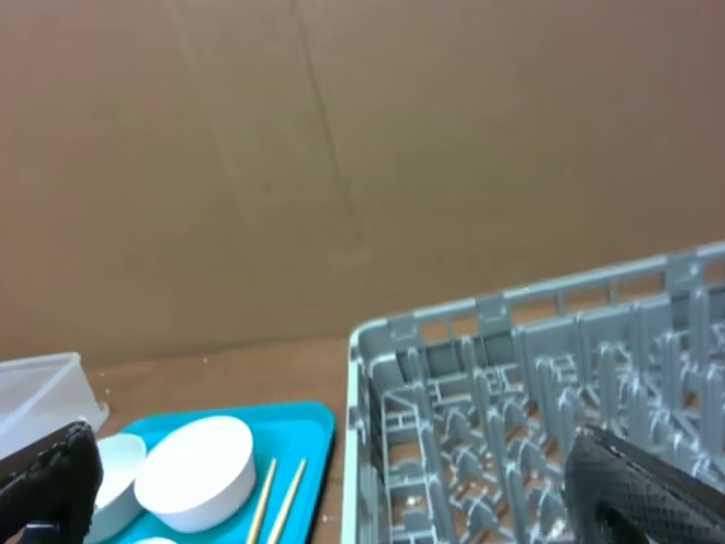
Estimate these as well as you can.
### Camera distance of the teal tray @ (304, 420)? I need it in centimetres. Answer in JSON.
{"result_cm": 56.4}

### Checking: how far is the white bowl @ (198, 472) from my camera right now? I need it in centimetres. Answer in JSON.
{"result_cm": 51.1}

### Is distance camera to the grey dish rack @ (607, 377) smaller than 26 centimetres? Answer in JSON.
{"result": false}

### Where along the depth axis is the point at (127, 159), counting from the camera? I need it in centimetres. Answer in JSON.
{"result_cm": 66.1}

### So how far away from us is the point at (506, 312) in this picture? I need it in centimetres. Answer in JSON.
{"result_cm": 51.6}

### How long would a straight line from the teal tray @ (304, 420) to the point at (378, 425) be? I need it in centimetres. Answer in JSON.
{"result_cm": 10.5}

